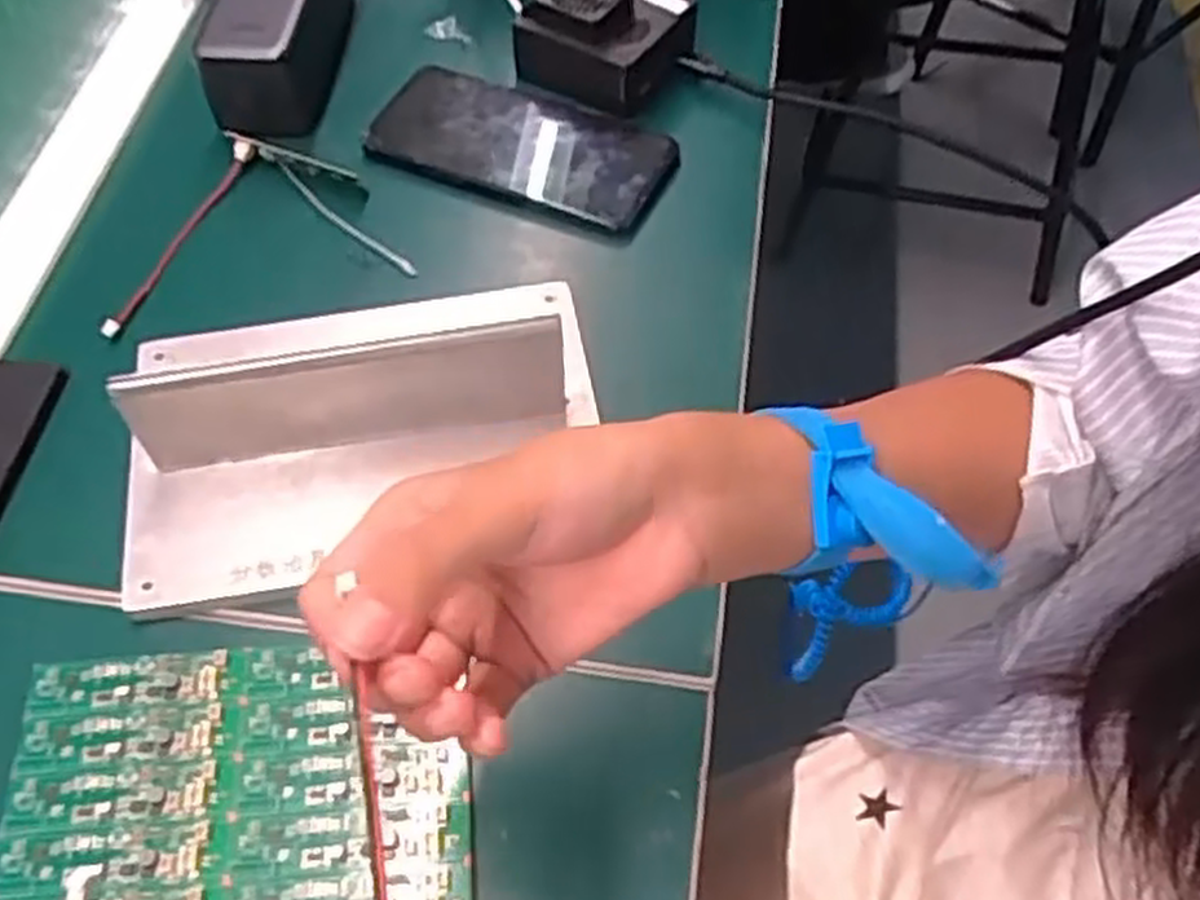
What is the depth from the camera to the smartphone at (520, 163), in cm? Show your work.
Edges: (383, 106), (661, 193)
Real size across the line of sight ≈ 15.4 cm
Size in the image = sqrt((661 - 383)^2 + (193 - 106)^2) = 291 px
Focal length ≈ 1030 px
Distance from the camera = focal length * real size / size in the image = 1030 * 15.4 / 291 = 54.5 cm
